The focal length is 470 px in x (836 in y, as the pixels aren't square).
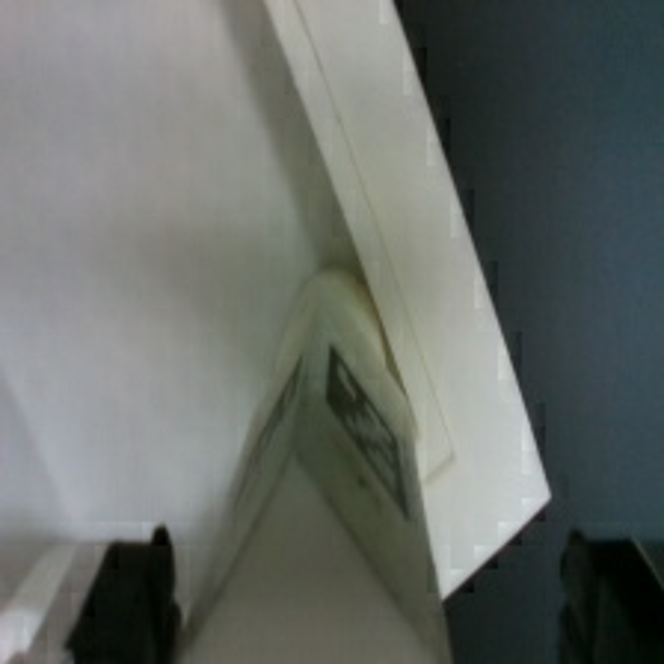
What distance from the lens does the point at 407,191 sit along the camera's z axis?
123mm

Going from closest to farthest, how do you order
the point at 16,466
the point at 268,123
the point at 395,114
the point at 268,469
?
the point at 268,469
the point at 395,114
the point at 268,123
the point at 16,466

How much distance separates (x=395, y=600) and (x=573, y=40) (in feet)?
0.40

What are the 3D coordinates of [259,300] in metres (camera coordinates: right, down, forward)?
(-0.026, -0.005, 0.157)

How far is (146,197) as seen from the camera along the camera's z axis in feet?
0.50

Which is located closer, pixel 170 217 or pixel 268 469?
pixel 268 469

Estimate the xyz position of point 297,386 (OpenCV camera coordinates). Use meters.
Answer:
(-0.007, 0.006, 0.082)

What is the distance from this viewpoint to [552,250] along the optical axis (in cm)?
15.2

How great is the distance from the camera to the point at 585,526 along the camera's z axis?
165 millimetres

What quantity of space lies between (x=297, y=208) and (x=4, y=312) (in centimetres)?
10.4

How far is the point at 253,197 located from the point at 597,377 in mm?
119

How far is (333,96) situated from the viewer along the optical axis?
12.0 centimetres

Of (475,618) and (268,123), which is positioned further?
(475,618)

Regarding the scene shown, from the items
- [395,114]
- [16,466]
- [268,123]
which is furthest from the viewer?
[16,466]

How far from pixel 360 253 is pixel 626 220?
89mm

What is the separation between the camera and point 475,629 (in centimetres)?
17.2

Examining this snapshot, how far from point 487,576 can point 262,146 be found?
11.5cm

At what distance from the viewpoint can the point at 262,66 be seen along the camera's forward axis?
0.477ft

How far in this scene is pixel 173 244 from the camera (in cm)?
15.5

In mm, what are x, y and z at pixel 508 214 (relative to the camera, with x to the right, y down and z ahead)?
(55, -20, 150)

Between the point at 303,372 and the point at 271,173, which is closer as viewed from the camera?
the point at 303,372

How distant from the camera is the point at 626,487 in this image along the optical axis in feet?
0.53

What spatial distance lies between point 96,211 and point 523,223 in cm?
13.9
